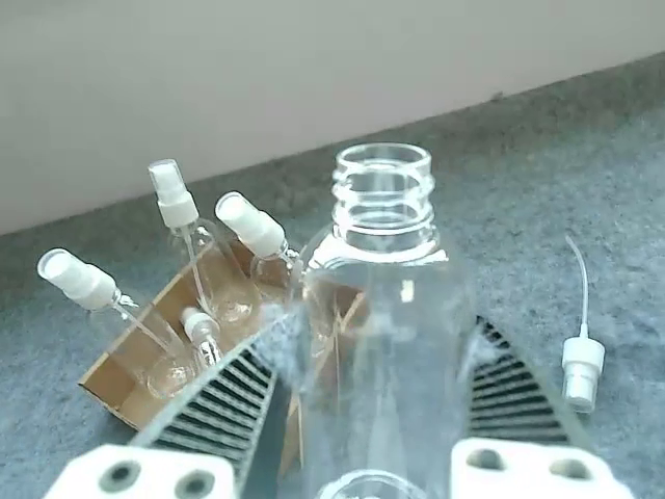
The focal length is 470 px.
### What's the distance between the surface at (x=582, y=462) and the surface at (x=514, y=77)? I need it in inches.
20.5 in

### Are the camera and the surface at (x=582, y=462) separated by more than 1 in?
yes

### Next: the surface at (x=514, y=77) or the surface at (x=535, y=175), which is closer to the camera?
the surface at (x=535, y=175)

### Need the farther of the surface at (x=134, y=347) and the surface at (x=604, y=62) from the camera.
the surface at (x=604, y=62)

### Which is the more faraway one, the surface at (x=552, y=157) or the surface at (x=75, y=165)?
the surface at (x=75, y=165)

